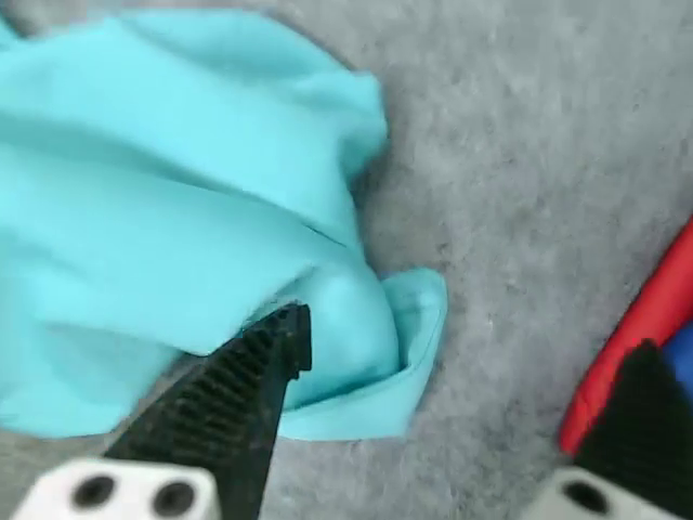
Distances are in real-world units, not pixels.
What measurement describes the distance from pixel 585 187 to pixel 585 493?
0.16 metres

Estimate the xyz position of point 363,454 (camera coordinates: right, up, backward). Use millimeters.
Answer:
(11, -98, -240)

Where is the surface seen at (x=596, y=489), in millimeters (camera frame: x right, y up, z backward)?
(37, -34, -72)

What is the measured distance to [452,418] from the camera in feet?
0.77

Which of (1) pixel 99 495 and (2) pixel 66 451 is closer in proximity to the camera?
(1) pixel 99 495

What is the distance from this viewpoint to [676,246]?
8.00 inches

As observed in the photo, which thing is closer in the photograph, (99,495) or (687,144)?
(99,495)

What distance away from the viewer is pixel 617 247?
21.1 cm

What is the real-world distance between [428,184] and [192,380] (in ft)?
0.44

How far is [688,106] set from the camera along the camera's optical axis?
19.4cm

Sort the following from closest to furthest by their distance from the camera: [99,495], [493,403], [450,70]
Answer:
[99,495]
[450,70]
[493,403]

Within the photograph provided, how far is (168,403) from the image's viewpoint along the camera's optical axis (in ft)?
0.31

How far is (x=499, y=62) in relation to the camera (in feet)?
0.62

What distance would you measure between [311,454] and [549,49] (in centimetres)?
20.6

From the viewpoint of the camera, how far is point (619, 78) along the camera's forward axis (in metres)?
0.19

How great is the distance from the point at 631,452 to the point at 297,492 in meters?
0.20

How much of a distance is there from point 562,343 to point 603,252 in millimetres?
44

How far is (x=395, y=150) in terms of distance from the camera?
19.9 cm

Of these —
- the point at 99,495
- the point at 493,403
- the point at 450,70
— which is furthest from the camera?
the point at 493,403

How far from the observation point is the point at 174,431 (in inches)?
3.45

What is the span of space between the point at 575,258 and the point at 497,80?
0.08 m

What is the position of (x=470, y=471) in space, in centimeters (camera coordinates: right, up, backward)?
(6.4, -10.7, -24.2)
